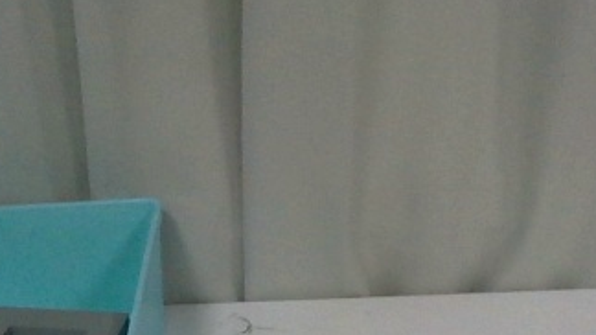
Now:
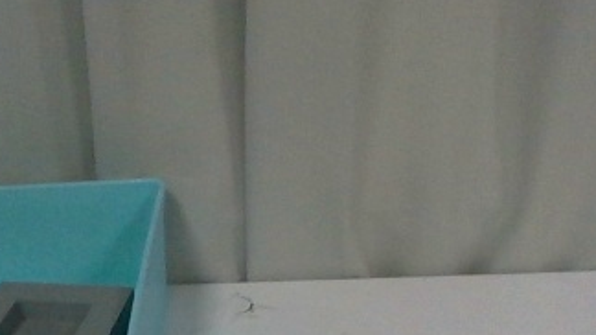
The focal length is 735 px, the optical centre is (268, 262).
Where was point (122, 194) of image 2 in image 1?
[116, 214]
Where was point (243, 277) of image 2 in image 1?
[241, 296]
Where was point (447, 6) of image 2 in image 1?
[448, 22]
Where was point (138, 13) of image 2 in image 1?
[132, 31]
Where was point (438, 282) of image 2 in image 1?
[440, 301]
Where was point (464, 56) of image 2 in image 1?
[465, 72]
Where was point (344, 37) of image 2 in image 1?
[343, 55]
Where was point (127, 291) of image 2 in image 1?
[122, 317]
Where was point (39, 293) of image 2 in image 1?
[31, 319]
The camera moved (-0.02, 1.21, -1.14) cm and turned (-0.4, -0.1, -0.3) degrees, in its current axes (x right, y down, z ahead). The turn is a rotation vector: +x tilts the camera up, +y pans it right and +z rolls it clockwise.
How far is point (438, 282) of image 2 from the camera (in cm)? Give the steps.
Same point in image 1: (440, 301)
Lens distortion: small
Without the rotation = (440, 301) rotated by (0.4, 0.1, 0.3) degrees = (441, 297)
Disparity in y = 297 - 282 = 15 px
Pixels from centre = 297 - 262 = 35 px
Depth = (focal length * move down - pixels from centre * move ahead) / disparity = (735 * 1.21 - 35 * (-1.14)) / 15 = (889.35 - (-39.9)) / 15 = 929.25 / 15 = 62.0 cm
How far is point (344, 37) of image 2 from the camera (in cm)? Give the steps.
Same point in image 1: (343, 55)
Lens distortion: small
Without the rotation = (343, 55) rotated by (0.4, 0.1, 0.3) degrees = (346, 50)
Disparity in y = 50 - 37 = 13 px
Pixels from centre = 50 - 262 = -212 px
Depth = (focal length * move down - pixels from centre * move ahead) / disparity = (735 * 1.21 - (-212) * (-1.14)) / 13 = (889.35 - 241.68) / 13 = 647.67 / 13 = 49.8 cm
